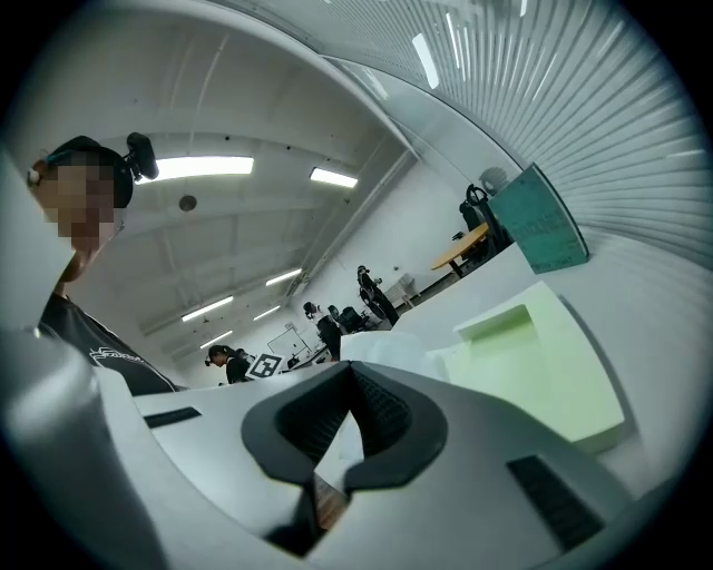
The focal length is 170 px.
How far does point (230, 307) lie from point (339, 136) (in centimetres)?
637.9

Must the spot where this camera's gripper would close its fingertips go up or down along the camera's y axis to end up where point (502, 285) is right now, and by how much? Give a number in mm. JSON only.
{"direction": "up", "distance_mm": 39}

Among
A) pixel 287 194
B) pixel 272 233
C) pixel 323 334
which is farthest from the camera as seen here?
pixel 272 233

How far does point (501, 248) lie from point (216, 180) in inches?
155.14

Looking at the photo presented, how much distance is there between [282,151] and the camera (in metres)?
2.557

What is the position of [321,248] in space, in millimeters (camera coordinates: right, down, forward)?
(-1104, -1127, 5674)

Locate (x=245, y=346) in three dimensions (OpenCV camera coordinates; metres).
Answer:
(-4.267, 2.585, 5.781)

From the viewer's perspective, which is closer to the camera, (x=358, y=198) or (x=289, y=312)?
(x=358, y=198)

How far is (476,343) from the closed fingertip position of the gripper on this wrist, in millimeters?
420

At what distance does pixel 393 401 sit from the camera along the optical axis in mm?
67

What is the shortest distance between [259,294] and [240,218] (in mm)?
3690

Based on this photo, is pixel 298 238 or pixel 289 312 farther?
pixel 289 312

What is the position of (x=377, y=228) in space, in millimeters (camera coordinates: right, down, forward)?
(707, -1591, 4917)

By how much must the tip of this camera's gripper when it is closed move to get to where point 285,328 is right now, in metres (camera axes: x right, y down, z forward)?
(-2.796, 1.911, 6.467)

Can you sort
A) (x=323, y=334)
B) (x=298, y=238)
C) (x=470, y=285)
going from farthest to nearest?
(x=298, y=238), (x=323, y=334), (x=470, y=285)

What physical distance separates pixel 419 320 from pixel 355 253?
486.8 centimetres

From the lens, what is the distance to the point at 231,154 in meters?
1.930

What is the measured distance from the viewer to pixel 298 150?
8.994ft

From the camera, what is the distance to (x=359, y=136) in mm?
3200

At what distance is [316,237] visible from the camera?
18.445 feet

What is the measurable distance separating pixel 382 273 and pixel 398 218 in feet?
5.670

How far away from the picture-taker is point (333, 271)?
630.0 centimetres

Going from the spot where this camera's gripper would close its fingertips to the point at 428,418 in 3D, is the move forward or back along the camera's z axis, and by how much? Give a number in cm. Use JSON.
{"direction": "back", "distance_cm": 5.6}

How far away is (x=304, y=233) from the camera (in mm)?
5362

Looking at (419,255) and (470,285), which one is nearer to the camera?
(470,285)

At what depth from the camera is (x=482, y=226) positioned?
1894mm

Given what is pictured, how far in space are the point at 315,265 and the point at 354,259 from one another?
4.867ft
